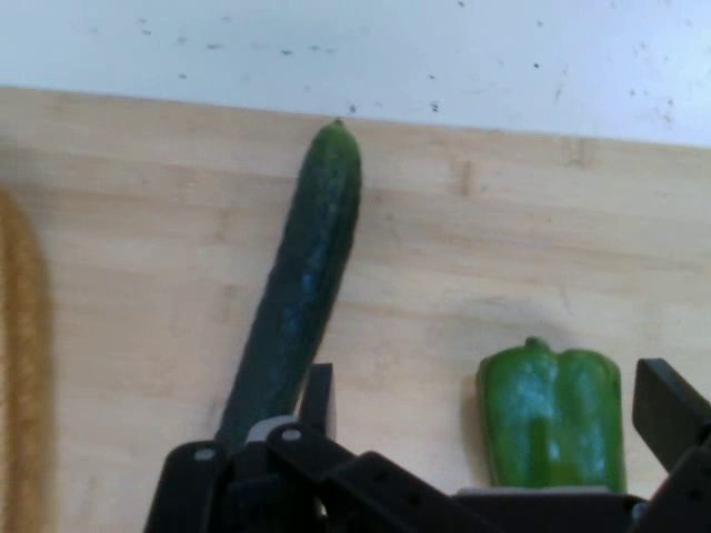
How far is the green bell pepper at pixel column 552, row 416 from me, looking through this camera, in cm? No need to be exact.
29 centimetres.
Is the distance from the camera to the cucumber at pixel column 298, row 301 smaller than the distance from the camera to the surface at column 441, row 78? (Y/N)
Y.
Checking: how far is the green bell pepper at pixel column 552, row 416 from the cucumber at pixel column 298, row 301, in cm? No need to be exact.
14 centimetres.
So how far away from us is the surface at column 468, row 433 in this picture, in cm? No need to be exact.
35 centimetres.
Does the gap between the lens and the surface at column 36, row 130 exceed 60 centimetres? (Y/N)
N.
